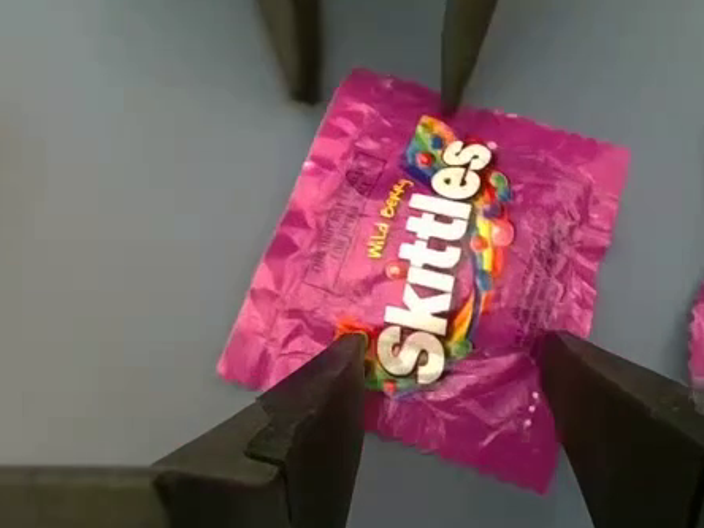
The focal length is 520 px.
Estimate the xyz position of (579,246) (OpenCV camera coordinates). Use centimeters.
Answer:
(5.1, -0.4, 11.0)

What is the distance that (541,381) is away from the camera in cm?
10.2

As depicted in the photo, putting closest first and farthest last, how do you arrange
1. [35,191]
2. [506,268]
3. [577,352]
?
[577,352], [506,268], [35,191]

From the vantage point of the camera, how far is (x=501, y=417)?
101 millimetres

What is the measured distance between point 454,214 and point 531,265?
0.021 m

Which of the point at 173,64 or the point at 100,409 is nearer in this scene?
the point at 100,409

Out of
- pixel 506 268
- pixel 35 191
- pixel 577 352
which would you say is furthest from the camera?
pixel 35 191

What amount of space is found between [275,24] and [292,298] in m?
0.064

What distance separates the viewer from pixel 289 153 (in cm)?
13.1

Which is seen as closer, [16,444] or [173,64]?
[16,444]

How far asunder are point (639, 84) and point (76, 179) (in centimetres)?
14.4

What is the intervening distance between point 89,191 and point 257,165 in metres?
0.042

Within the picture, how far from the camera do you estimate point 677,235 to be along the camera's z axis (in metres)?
0.109

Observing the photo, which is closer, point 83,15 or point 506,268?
point 506,268

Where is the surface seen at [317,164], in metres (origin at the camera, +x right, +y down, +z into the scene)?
(-0.008, -0.024, 0.126)

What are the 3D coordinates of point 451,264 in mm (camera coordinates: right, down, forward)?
(22, 0, 111)

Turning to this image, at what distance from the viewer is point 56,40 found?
15.4 centimetres

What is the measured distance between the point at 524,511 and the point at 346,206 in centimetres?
7.5

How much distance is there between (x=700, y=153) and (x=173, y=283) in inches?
5.05

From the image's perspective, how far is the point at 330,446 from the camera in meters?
0.077

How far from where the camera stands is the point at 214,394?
0.113m

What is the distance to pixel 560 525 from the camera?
94mm

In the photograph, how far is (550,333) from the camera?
0.333ft
